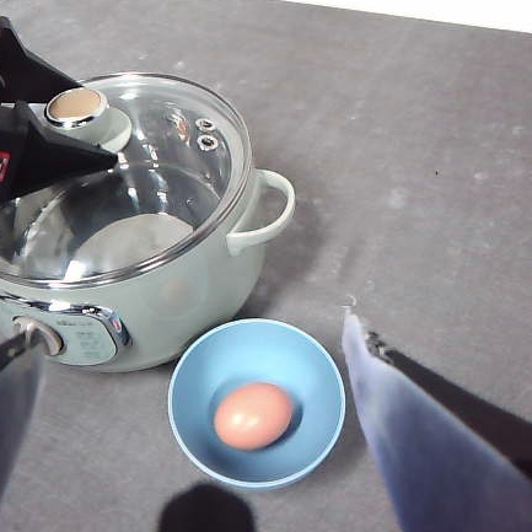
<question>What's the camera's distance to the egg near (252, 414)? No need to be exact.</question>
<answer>38 centimeters</answer>
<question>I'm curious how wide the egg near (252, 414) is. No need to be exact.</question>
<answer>6 centimeters</answer>
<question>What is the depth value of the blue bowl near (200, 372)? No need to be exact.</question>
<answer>42 centimeters</answer>
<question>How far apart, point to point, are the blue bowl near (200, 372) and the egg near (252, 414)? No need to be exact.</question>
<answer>5 centimeters</answer>
